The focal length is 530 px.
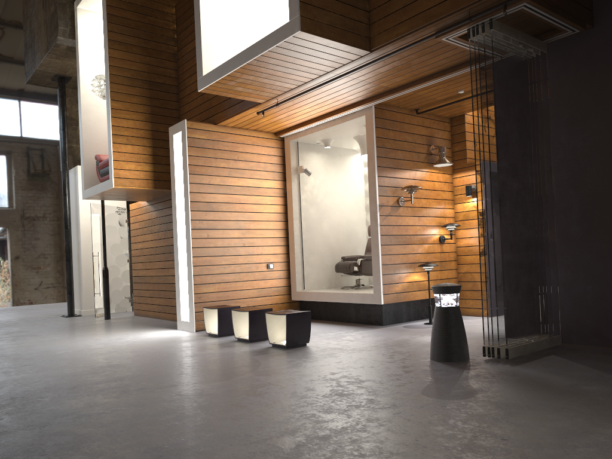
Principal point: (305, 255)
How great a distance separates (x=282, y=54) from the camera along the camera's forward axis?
211 inches

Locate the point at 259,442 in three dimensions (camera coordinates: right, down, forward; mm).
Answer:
(-251, 997, 2827)

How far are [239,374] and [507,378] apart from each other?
2.18 m

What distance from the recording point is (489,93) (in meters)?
4.68

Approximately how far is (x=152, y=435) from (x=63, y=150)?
9815 mm

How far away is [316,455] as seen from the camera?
2606 millimetres

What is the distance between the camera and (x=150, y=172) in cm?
854

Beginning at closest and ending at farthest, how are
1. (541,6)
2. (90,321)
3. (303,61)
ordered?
1. (541,6)
2. (303,61)
3. (90,321)

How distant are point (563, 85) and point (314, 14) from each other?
102 inches

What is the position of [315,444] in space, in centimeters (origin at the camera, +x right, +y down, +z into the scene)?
(5, 98, 275)

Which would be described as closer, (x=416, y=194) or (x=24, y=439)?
(x=24, y=439)

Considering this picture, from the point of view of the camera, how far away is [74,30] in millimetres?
9516

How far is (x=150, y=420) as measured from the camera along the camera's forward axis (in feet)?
10.9

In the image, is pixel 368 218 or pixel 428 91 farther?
pixel 368 218

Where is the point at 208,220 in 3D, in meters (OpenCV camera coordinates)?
(-1.44, -0.52, 7.84)

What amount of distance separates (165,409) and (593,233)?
4.23 m

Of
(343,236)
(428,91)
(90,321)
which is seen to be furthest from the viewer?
(90,321)

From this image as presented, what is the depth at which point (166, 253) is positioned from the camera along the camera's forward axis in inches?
373

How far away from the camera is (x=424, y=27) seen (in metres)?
4.91

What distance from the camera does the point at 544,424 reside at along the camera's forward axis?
2.91m

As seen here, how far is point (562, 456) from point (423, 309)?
553 cm

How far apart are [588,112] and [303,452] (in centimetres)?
439

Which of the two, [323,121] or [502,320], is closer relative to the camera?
[502,320]
